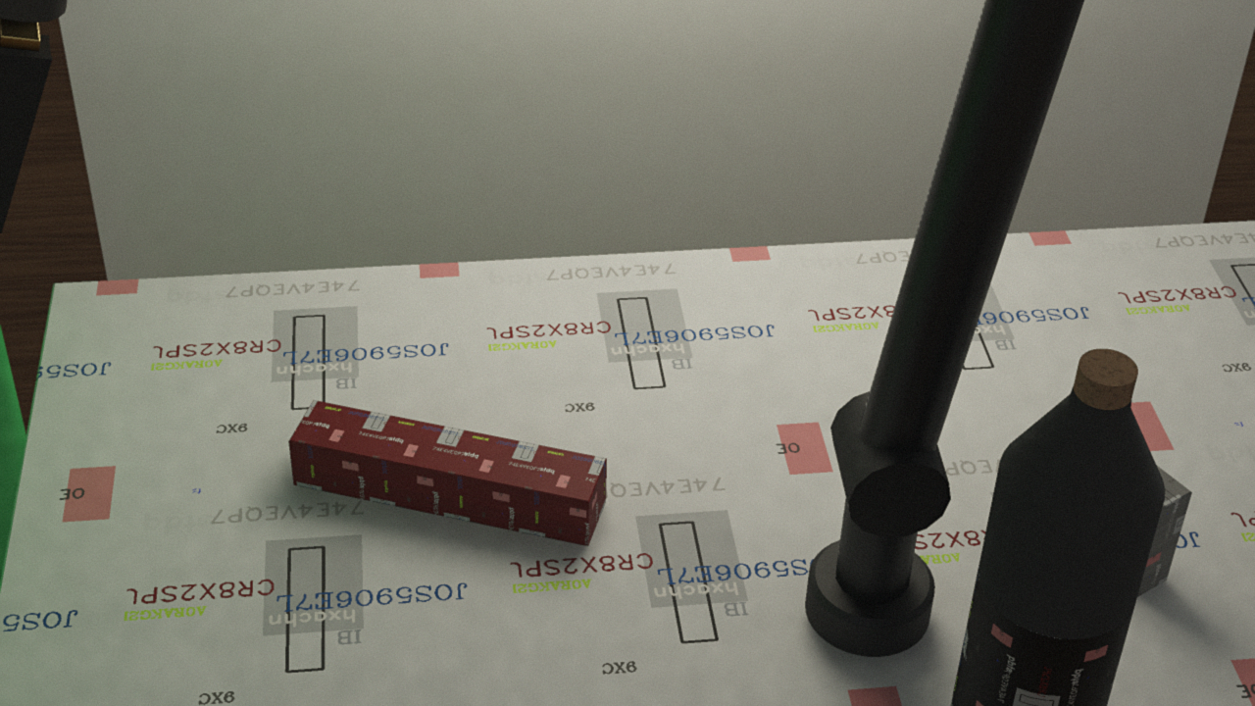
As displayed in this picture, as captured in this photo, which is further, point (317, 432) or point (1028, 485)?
point (317, 432)

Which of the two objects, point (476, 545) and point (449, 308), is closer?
point (476, 545)

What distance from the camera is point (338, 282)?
152.5cm

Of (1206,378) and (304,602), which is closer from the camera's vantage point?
(304,602)

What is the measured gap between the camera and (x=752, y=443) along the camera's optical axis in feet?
4.56

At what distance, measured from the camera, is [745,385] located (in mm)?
1440

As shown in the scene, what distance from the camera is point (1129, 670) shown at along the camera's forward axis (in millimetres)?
1233

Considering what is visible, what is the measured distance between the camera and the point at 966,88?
1005 millimetres

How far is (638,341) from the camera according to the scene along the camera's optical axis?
1.48m

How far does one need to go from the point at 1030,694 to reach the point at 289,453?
22.20 inches

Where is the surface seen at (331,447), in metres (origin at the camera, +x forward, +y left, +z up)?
(1.313, 0.202, -0.065)

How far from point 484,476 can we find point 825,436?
262mm

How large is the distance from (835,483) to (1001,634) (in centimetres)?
30.8

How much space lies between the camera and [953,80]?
5.969 ft

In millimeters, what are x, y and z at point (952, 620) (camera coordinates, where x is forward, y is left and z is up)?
(1263, -213, -175)

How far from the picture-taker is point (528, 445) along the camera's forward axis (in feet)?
4.33

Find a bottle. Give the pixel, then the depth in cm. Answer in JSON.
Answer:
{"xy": [1064, 549], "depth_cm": 100.4}

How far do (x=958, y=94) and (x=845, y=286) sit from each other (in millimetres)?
527
